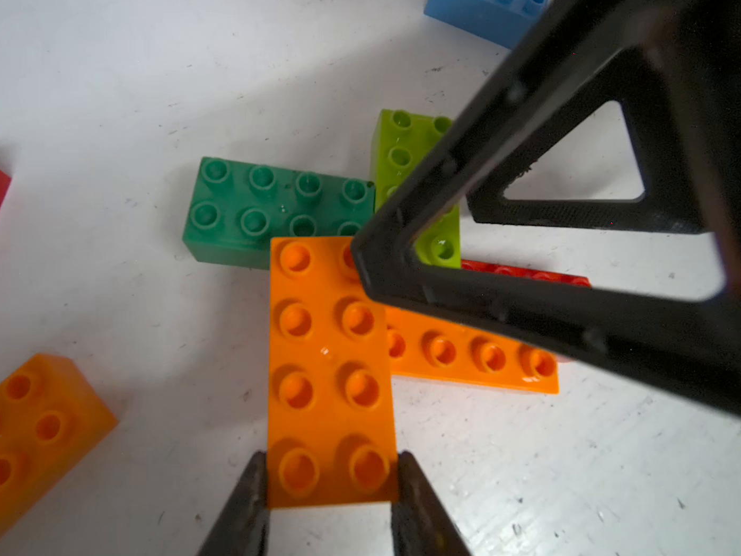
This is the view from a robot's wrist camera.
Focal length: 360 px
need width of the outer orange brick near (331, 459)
Somewhere near 3.0cm.

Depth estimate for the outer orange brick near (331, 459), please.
Roughly 8.5cm from the viewpoint.

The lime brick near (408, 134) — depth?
I'd say 13.8cm.

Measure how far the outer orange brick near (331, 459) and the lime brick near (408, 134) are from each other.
That's roughly 10.9cm.

